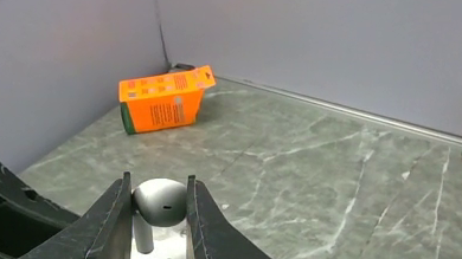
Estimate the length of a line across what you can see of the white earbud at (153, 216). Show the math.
Physical span ≈ 1.2 cm
Opposite edges: (134, 216), (184, 216)
Apparent span = 184 - 134 = 50 px
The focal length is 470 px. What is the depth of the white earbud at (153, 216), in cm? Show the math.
Distance from the camera = focal length · physical span / apparent span = 470 · 1.2 / 50 = 11.3 cm
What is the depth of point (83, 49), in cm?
83.7
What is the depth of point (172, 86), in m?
0.786
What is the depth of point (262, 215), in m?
0.614
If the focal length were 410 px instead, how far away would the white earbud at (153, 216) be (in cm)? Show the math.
Distance from the camera = focal length · physical span / apparent span = 410 · 1.2 / 50 = 9.8 cm
